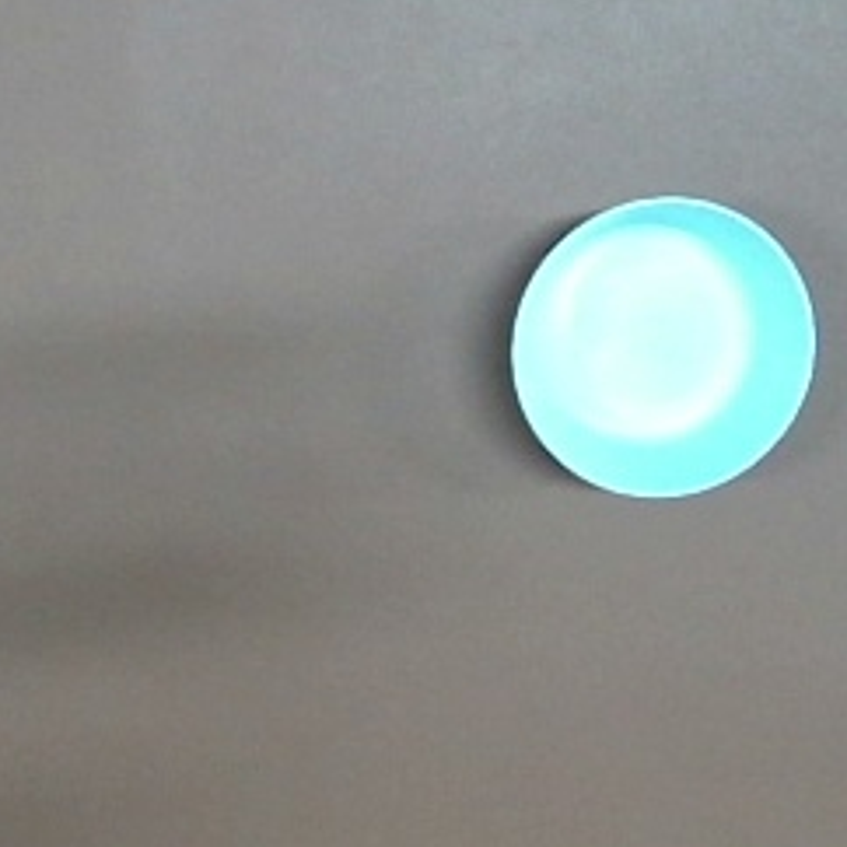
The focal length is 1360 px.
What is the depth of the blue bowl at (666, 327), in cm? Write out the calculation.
Actual size ≈ 12.4 cm
Edges: (512, 346), (813, 346)
Apparent size = 813 − 512 = 301 px
Depth = focal length × actual size ÷ apparent size = 1360 × 12.4 ÷ 301 = 56.0 cm
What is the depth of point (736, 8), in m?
0.55
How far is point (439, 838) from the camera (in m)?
0.64
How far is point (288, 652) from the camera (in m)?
0.62
